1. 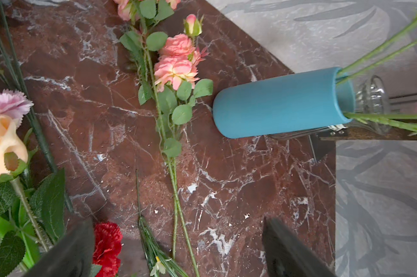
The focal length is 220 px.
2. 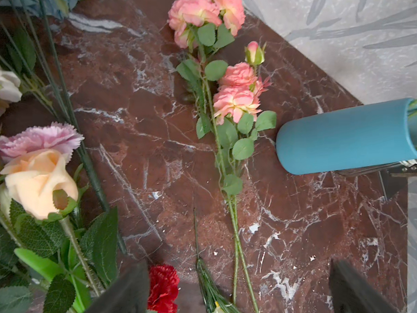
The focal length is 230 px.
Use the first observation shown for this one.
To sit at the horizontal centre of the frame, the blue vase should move left.
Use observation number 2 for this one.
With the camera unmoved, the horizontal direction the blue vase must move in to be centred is left.
